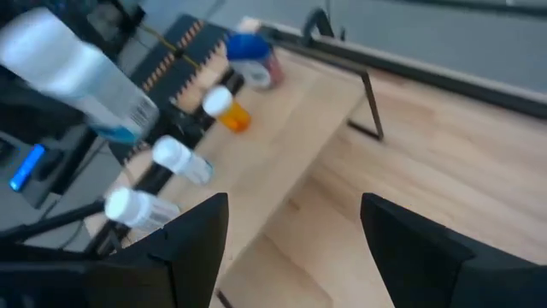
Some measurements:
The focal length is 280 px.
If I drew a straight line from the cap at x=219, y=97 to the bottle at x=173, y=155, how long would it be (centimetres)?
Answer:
10.4cm
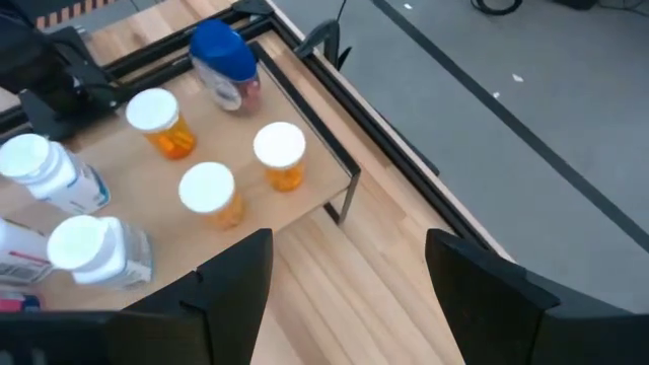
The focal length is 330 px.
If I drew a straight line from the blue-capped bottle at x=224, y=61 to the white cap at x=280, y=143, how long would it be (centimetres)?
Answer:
9.3cm
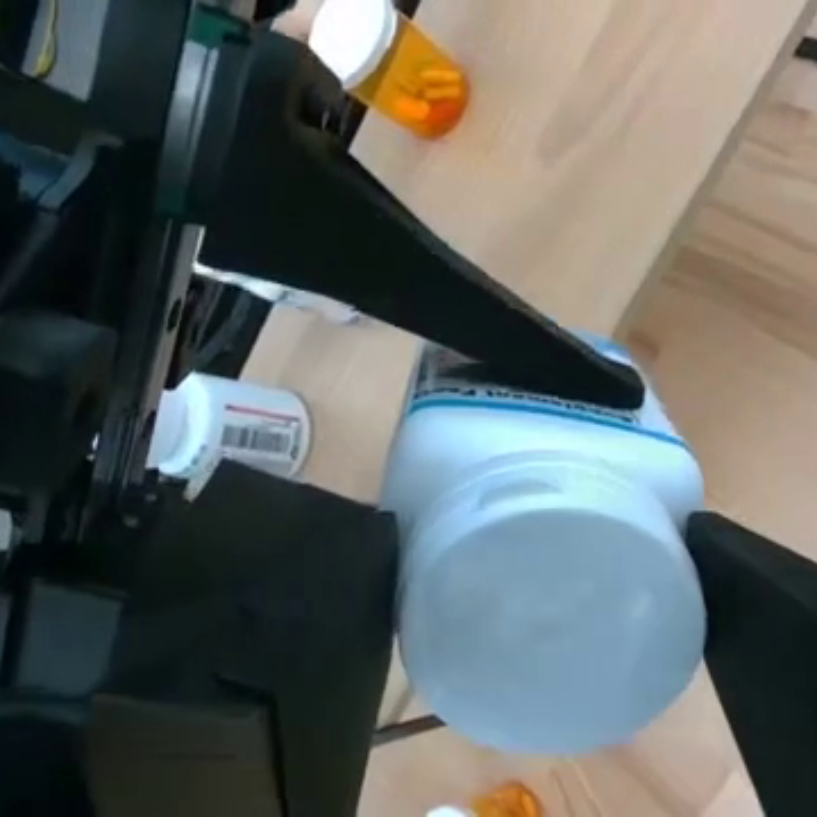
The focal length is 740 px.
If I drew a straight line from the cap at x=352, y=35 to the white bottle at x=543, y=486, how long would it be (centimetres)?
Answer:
28.7cm
